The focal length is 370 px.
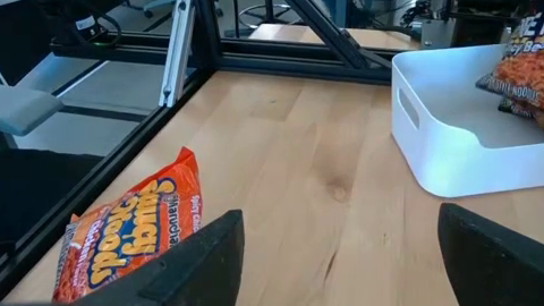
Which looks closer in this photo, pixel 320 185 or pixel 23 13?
pixel 320 185

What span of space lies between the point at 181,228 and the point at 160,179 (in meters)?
0.06

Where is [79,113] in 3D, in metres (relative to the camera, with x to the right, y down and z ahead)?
(-0.942, -0.191, 1.885)

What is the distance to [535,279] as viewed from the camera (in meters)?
0.06

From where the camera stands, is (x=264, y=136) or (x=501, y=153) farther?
(x=264, y=136)

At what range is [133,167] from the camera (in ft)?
1.29

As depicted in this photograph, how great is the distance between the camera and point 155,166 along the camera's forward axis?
0.39 meters

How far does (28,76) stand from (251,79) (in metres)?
2.25

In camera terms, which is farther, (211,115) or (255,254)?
(211,115)

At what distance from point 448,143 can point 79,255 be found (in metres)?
0.27

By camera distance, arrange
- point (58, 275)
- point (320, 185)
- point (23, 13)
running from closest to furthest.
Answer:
point (58, 275), point (320, 185), point (23, 13)

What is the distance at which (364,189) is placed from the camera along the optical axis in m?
0.33

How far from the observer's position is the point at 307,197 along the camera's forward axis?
332 mm

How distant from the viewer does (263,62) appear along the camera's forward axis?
52.5 cm

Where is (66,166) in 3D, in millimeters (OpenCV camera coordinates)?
(-357, 23, 666)

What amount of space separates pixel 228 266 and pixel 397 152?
317mm

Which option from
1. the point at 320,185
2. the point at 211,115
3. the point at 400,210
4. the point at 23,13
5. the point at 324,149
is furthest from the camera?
the point at 23,13

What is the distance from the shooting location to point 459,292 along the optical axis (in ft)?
0.29

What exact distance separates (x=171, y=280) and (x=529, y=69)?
354 mm

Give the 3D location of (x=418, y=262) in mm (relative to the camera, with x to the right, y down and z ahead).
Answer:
(112, 83, 266)

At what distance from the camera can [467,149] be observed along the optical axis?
272 mm

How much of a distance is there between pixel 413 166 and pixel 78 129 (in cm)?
177.0

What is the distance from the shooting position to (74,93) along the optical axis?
6.838 feet
